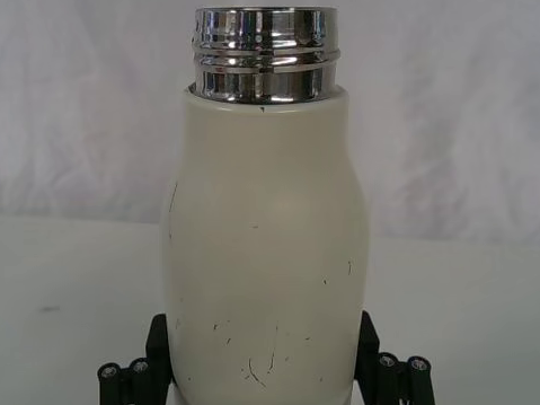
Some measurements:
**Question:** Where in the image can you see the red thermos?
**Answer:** No red thermos visible.

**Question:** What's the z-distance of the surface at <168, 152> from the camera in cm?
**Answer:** 52.2

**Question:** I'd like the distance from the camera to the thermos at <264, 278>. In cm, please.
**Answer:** 12.2

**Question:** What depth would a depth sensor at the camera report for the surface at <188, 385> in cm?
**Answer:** 14.6

